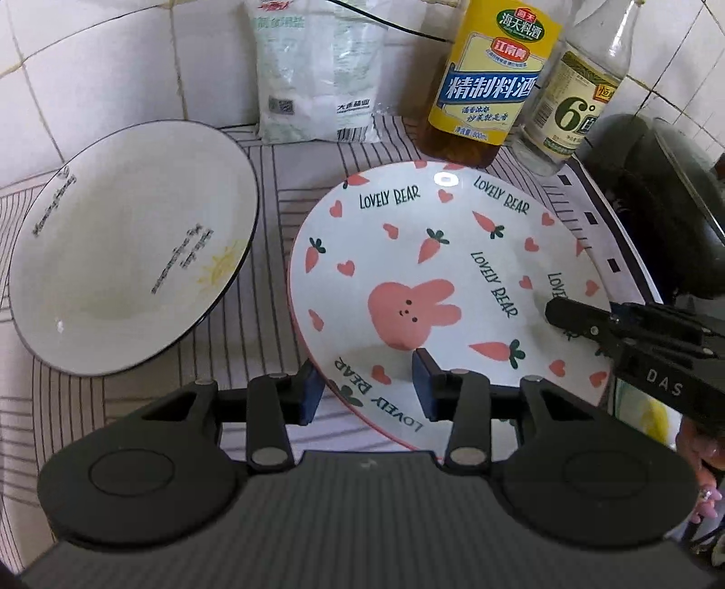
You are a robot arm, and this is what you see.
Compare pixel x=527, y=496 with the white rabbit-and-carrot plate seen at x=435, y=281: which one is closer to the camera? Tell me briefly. The nearer one is pixel x=527, y=496.
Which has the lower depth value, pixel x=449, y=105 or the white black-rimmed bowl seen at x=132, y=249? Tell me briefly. The white black-rimmed bowl seen at x=132, y=249 is nearer the lens.
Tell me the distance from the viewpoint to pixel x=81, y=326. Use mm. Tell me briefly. Depth: 157 millimeters.
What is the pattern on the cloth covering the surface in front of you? It has a pattern of thin dark lines forming stripes on a light background.
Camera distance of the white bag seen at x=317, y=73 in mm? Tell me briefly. That's 191 millimeters.
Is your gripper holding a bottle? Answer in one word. No
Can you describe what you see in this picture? Two decorated dishes sit on a lined cloth by a white tiled wall, with two bottles and a plastic packet behind them, a dark lidded pot on the right and my black gripper in front.
